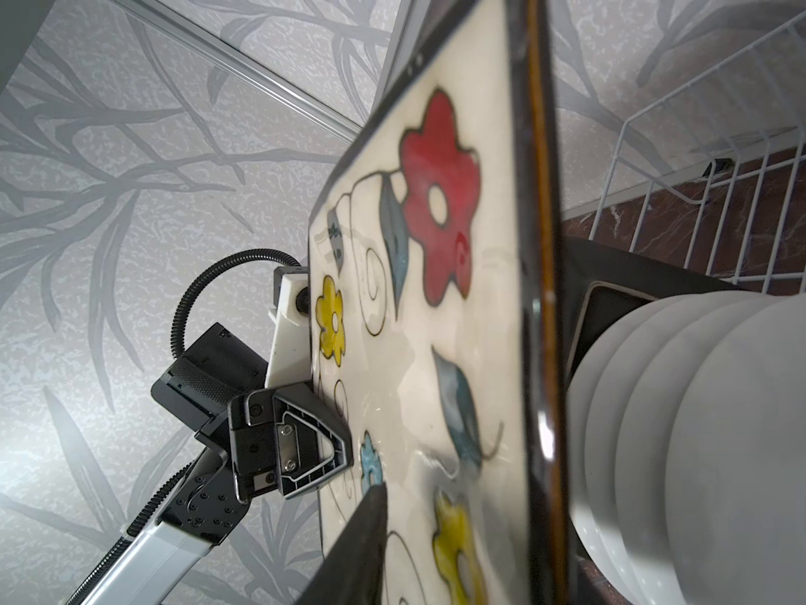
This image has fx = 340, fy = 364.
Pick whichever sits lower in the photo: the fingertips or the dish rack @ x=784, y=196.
the fingertips

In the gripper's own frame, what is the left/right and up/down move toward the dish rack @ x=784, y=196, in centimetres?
right 33.6, up 2.7

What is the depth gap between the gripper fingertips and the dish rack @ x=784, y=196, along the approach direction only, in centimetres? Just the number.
27.5

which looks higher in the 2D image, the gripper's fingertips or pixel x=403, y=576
the gripper's fingertips

